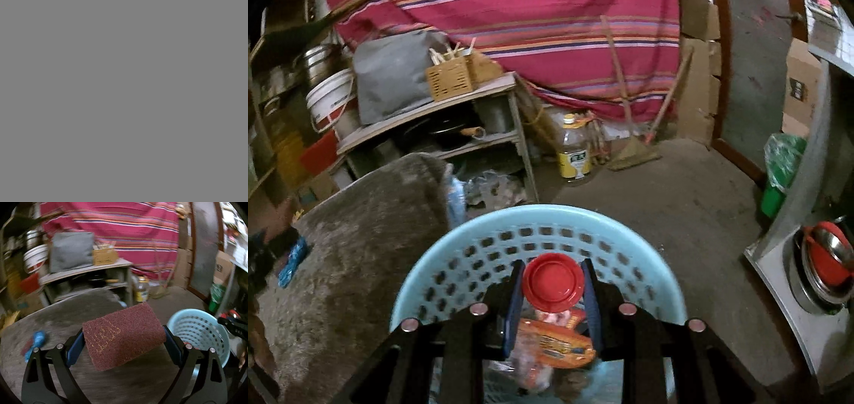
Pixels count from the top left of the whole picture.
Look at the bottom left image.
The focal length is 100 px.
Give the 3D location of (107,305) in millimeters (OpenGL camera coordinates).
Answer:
(-58, -16, -341)

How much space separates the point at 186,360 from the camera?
0.049m

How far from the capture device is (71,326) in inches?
10.41

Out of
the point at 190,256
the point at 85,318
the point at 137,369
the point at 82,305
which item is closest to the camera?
the point at 137,369

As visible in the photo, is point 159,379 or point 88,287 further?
point 88,287

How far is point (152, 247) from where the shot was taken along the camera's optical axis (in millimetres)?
1110

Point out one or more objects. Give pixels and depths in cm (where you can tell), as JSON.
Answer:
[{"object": "rug", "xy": [126, 336], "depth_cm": 9.0}, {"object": "crumpled blue wrapper", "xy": [36, 340]}, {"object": "basket", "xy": [200, 331], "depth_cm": 29.2}]

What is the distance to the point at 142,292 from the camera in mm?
1095

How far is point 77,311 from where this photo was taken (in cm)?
32.6

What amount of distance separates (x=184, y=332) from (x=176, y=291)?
128.9 centimetres

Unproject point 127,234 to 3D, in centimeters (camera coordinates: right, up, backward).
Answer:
(4.3, 76.6, -92.3)

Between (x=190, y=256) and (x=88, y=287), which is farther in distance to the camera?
(x=190, y=256)

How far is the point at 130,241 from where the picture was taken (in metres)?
0.984

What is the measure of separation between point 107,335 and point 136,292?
105.4cm

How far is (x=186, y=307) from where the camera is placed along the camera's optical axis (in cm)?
109.3

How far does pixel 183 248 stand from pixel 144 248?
0.772 metres

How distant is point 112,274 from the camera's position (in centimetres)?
86.0

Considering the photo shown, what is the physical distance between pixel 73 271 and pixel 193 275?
167.3cm
